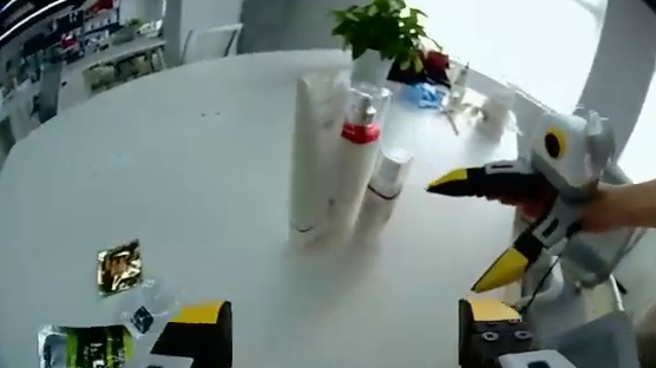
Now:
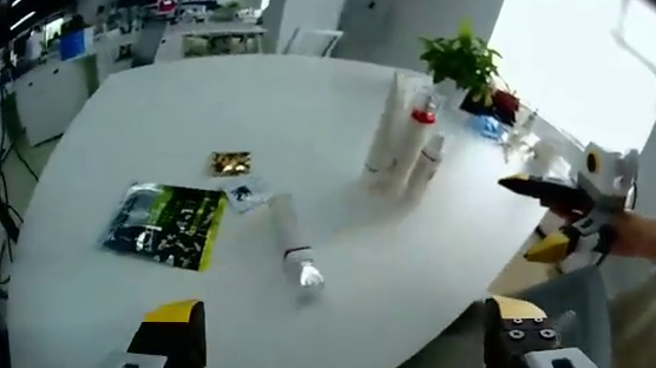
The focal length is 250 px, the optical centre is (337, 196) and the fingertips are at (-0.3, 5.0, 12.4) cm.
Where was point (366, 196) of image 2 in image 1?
[304, 260]
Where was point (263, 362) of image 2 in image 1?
out of view
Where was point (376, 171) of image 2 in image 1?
[309, 229]
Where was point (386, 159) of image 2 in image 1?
[318, 204]
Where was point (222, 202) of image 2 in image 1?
[127, 340]
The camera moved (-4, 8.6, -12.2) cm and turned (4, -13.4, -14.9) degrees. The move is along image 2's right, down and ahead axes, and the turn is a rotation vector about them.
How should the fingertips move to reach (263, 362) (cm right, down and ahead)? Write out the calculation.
Same point in image 1: out of view, so can't triangulate
Depth by eye ≈ 17.3 cm
Right of the camera ≈ -6.3 cm
Down from the camera ≈ 14.3 cm
Offset = (right, down, depth) − fingertips = (-6.3, 14.3, 17.3) − (-0.3, 5.0, 12.4) = (-6.0, 9.3, 4.9) cm
Is that point where the fingertips would close? no
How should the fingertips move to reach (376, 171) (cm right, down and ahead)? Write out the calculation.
Same point in image 1: (309, 229)
Lens distortion: small
Without the rotation = (309, 229) rotated by (-4, 13.4, 14.9) degrees = (357, 246)
Parallax in y = 246 − 171 = 75 px
Pixels from centre = 246 − 196 = 50 px
Depth = (focal length × move down − pixels from centre × move ahead) ÷ parallax = (250 × 8.6 − 50 × (-12.2)) ÷ 75 = (2150 − (-610)) ÷ 75 = 2760 ÷ 75 = 36.8 cm
Right of the camera ≈ 5.9 cm
Down from the camera ≈ -3.7 cm
Offset = (right, down, depth) − fingertips = (5.9, -3.7, 36.8) − (-0.3, 5.0, 12.4) = (6.2, -8.7, 24.4) cm
Is that point where the fingertips would close? no
